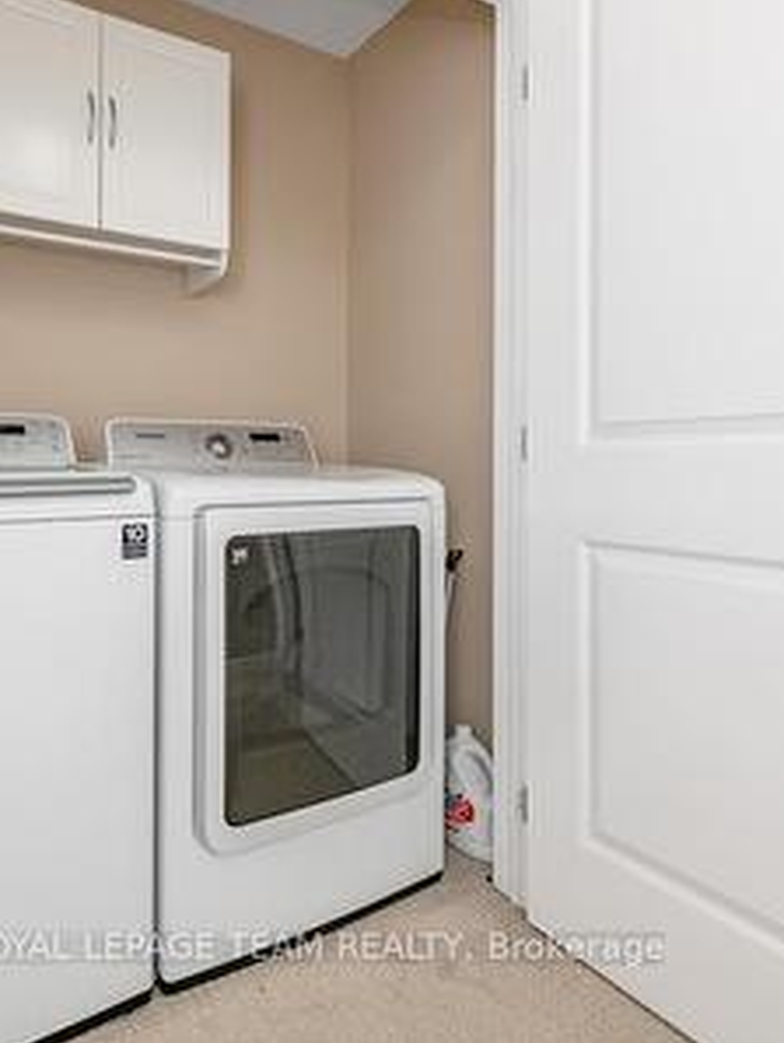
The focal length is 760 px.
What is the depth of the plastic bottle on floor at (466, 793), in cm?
185.7
